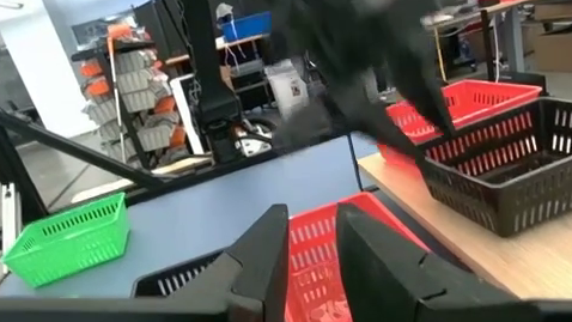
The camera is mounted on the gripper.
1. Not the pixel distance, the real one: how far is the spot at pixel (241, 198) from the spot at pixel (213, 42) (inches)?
Approximately 9.6 inches
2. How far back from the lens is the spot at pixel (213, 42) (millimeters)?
Approximately 593 millimeters
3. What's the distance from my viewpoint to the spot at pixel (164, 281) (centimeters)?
Approximately 34.7 centimeters
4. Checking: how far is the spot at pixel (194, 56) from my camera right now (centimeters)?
Approximately 59.2 centimeters
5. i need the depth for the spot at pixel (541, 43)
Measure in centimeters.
Approximately 302.9 centimeters
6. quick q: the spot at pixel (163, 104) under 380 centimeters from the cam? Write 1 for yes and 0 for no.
1
